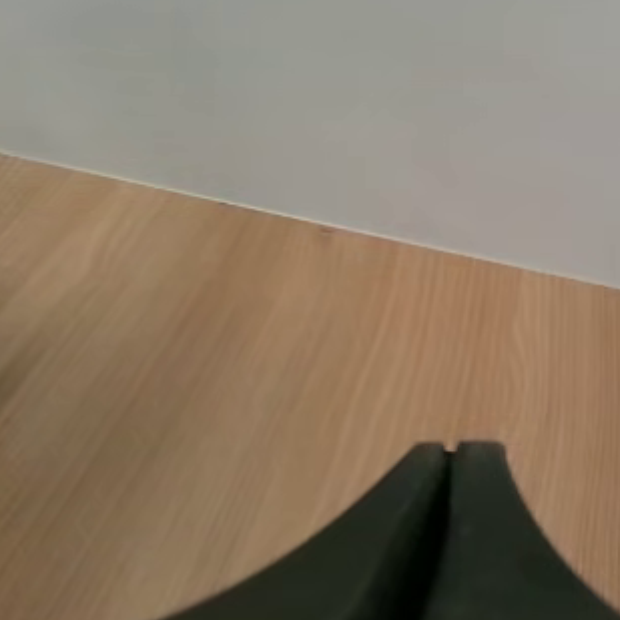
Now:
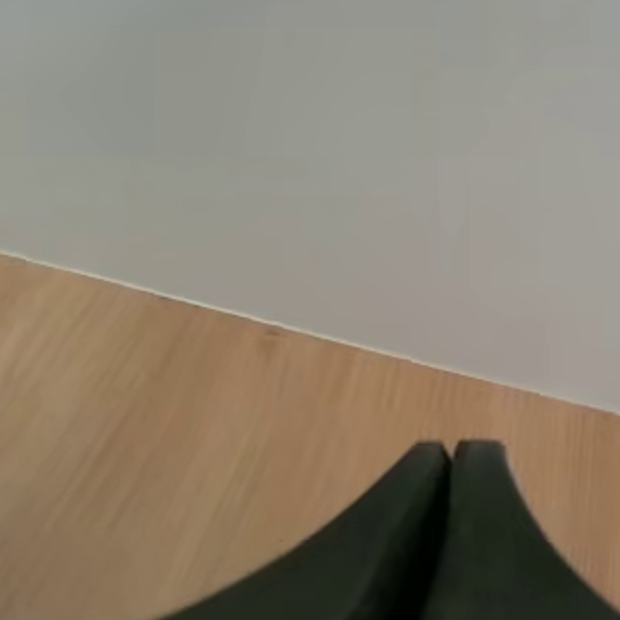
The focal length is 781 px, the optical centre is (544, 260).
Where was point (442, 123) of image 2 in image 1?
[478, 3]
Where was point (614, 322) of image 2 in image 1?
out of view
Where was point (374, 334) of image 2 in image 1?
[415, 227]
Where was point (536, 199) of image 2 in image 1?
[559, 72]
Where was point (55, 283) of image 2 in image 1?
[129, 194]
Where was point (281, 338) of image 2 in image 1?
[332, 235]
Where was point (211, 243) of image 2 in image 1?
[272, 143]
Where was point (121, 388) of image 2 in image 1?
[196, 269]
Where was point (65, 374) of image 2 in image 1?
[146, 258]
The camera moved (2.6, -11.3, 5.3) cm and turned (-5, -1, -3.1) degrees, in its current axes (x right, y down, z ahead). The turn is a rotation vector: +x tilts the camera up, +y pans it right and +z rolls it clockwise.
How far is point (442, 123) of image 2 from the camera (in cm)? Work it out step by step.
In image 1: (478, 3)
Lens distortion: small
With the camera's turn undone = (478, 3) rotated by (5, 1, 3.1) degrees = (506, -78)
Shift in y = -78 - 123 = -201 px
Pixels from centre = -78 - 260 = -338 px
Depth = (focal length · move down - pixels from centre · move ahead) / shift = (781 · (-11.3) - (-338) · 5.3) / (-201) = (-8825.3 - (-1791.4)) / (-201) = -7033.9 / (-201) = 35.0 cm
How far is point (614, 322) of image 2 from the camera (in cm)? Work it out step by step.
In image 1: out of view, so can't triangulate
Depth by eye ≈ 42.1 cm
